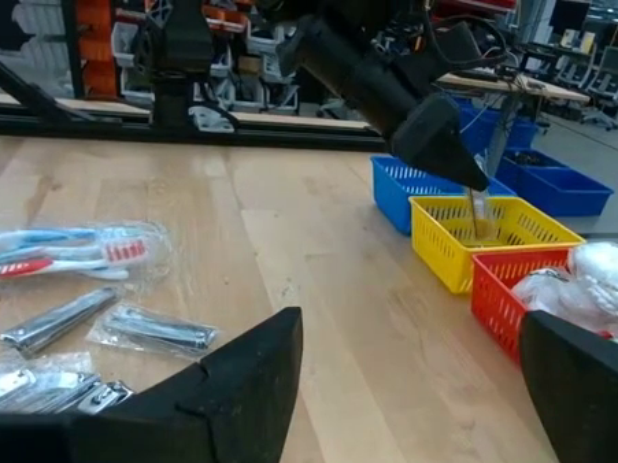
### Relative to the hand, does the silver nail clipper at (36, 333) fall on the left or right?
Measured against the claw, the silver nail clipper at (36, 333) lies left.

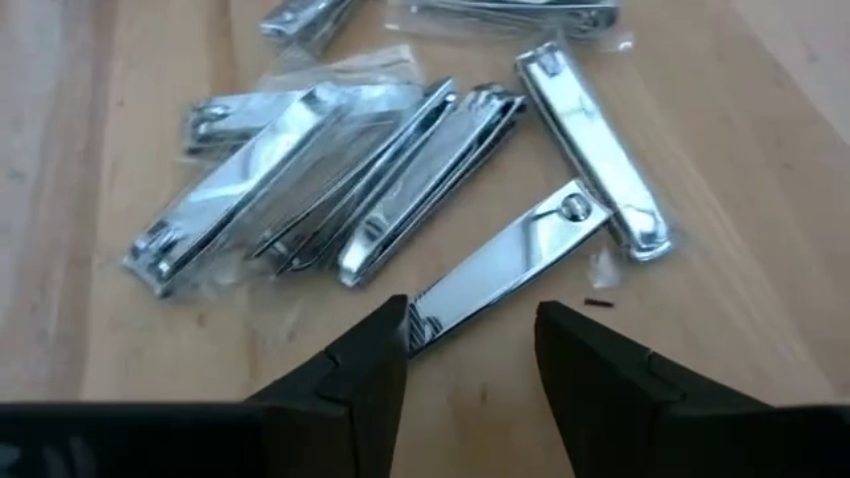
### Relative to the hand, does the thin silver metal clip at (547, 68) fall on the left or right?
Measured against the claw, the thin silver metal clip at (547, 68) lies right.

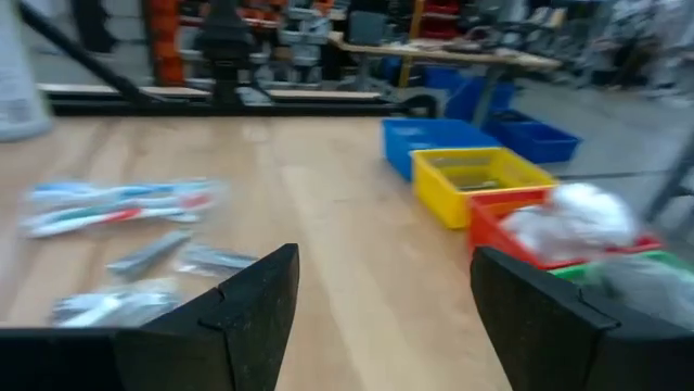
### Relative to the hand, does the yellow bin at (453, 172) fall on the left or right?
Measured against the claw, the yellow bin at (453, 172) lies right.

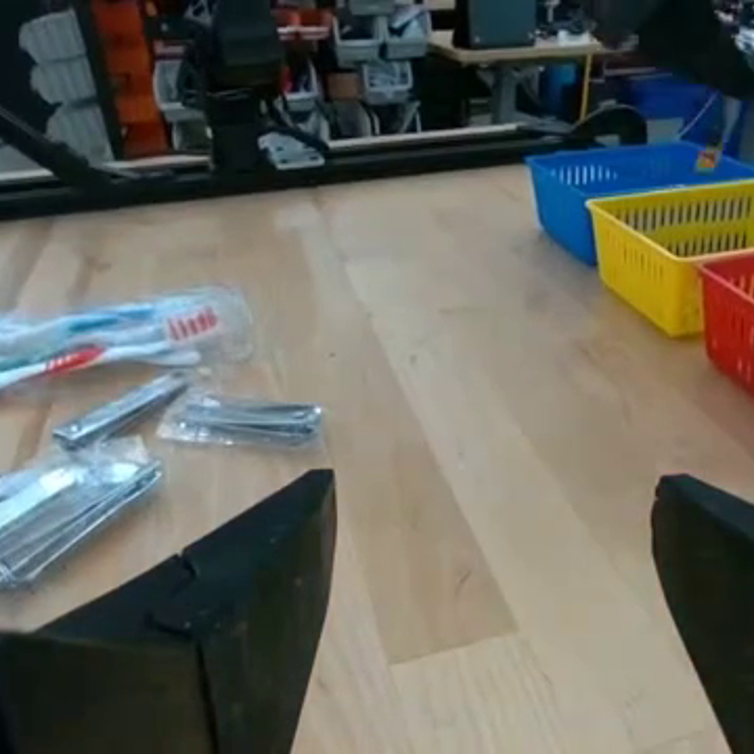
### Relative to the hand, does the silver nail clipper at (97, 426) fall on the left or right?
Measured against the claw, the silver nail clipper at (97, 426) lies left.

